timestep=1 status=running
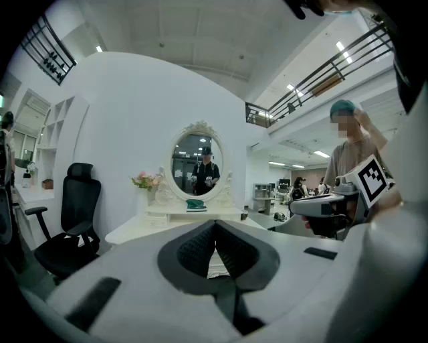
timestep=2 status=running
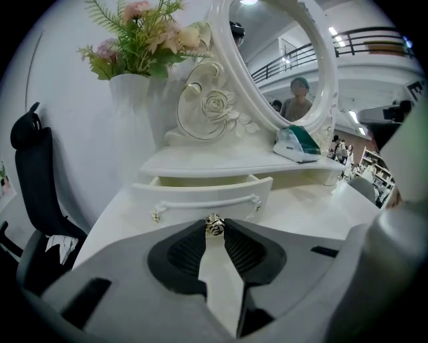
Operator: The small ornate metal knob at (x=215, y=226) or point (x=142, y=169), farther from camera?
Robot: point (x=142, y=169)
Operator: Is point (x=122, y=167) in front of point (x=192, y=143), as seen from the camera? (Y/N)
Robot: Y
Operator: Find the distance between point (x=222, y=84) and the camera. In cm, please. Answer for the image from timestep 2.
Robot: 19
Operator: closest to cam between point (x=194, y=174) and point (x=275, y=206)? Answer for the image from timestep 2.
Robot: point (x=194, y=174)
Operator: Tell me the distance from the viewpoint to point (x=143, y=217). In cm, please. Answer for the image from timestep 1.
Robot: 64
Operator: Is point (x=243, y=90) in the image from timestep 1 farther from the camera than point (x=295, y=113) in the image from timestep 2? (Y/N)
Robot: Y
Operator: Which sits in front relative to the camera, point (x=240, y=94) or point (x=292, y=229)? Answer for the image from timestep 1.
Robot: point (x=292, y=229)
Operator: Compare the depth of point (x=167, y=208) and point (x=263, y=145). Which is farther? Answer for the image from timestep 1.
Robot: point (x=263, y=145)
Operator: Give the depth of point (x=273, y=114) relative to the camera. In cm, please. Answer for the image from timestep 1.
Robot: 367
